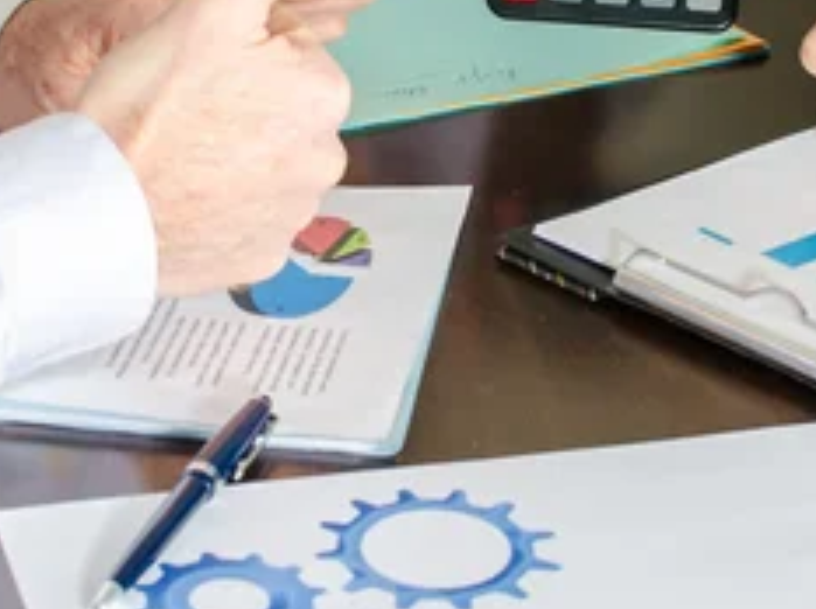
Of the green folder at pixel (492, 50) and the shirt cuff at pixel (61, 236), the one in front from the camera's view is the shirt cuff.
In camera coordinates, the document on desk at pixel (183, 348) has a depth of 1.36 meters.
